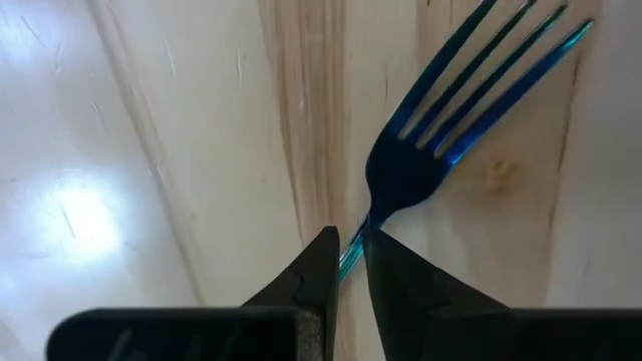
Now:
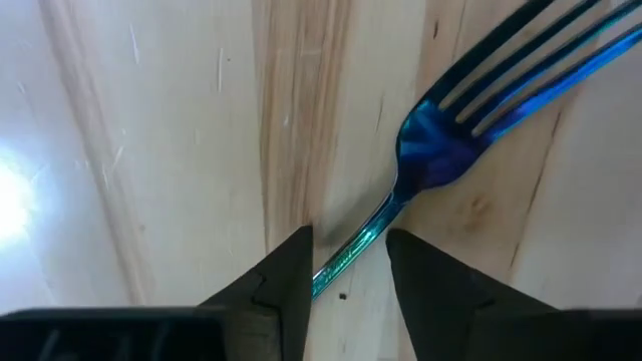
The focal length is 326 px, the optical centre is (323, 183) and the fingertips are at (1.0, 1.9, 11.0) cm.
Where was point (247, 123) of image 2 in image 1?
[268, 112]
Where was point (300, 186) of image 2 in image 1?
[321, 165]
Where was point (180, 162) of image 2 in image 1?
[217, 154]
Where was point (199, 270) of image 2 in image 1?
[245, 250]
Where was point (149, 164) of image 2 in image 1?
[193, 158]
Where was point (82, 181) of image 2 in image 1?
[144, 179]
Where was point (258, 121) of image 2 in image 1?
[277, 109]
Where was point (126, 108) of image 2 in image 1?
[170, 112]
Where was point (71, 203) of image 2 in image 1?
[138, 199]
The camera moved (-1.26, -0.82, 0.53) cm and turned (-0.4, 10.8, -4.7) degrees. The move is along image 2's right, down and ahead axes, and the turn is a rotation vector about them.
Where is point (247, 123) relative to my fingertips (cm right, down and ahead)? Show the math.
Match in image 1: (268, 112)
Lens distortion: small
Corrected for the turn = (268, 112) rotated by (0.4, -10.8, 4.7) degrees = (208, 99)
Parallax in x = 208 - 247 = -39 px
Pixels from centre = 208 - 323 = -115 px
Depth = (focal length * move right - pixels from centre * move ahead) / parallax = (326 * (-1.26) - (-115) * 0.53) / (-39) = (-410.76 - (-60.95)) / (-39) = -349.81 / (-39) = 9.0 cm
Right of the camera = (x - centre x) * depth / focal length = (247 - 323) * 9.0 / 326 = -2.1 cm
Down from the camera = (y - centre y) * depth / focal length = (123 - 183) * 9.0 / 326 = -1.7 cm
Offset = (right, down, depth) - fingertips = (-2.1, -1.7, 9.0) - (1.0, 1.9, 11.0) = (-3.1, -3.6, -2.0) cm
Would closing now pinch that exact spot? no
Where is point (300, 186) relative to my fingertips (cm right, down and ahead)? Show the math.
Match in image 1: (321, 165)
Lens distortion: small
Corrected for the turn = (321, 165) rotated by (0.4, -10.8, 4.7) degrees = (260, 160)
Parallax in x = 260 - 300 = -40 px
Pixels from centre = 260 - 323 = -63 px
Depth = (focal length * move right - pixels from centre * move ahead) / parallax = (326 * (-1.26) - (-63) * 0.53) / (-40) = (-410.76 - (-33.39)) / (-40) = -377.37 / (-40) = 9.4 cm
Right of the camera = (x - centre x) * depth / focal length = (300 - 323) * 9.4 / 326 = -0.7 cm
Down from the camera = (y - centre y) * depth / focal length = (186 - 183) * 9.4 / 326 = 0.1 cm
Offset = (right, down, depth) - fingertips = (-0.7, 0.1, 9.4) - (1.0, 1.9, 11.0) = (-1.7, -1.8, -1.6) cm
Would closing now pinch that exact spot? no
